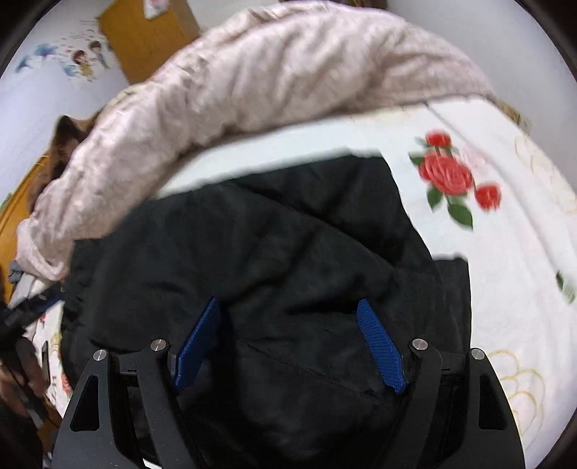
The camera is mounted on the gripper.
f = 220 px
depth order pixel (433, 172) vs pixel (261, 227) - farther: Pixel (433, 172).
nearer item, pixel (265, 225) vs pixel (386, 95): Pixel (265, 225).
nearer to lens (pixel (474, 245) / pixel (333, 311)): Pixel (333, 311).
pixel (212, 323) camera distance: 99 mm.
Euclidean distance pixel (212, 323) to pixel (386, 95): 504 mm.
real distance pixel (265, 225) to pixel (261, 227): 3 mm.
